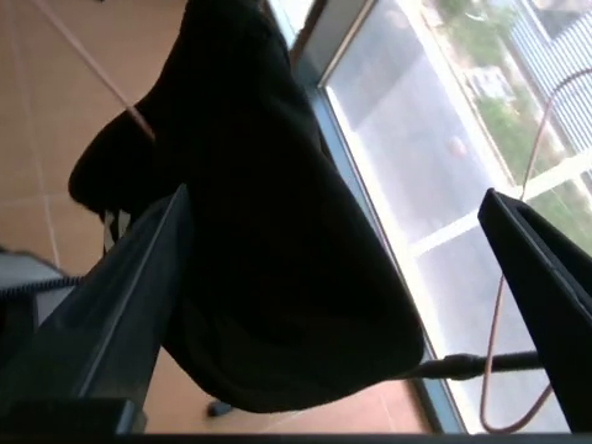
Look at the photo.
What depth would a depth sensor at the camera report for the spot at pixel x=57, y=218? 1.12 metres
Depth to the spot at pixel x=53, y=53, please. 1.29 metres
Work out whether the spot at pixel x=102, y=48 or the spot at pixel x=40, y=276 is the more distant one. The spot at pixel x=102, y=48
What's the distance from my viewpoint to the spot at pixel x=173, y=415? 1.05 metres
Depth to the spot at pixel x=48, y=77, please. 1.26 metres
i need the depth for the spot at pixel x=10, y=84 1.21 metres
